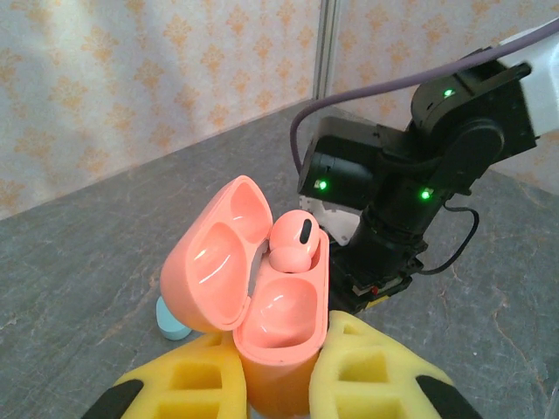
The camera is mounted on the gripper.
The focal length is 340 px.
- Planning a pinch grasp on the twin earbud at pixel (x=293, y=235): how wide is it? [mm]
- Approximately 15 mm.
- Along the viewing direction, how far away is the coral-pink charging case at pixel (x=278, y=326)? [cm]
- Approximately 8.0 cm.
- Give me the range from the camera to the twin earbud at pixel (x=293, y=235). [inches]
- Approximately 3.9 in.
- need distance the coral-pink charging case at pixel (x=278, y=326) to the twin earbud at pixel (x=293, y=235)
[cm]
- Approximately 2.8 cm.
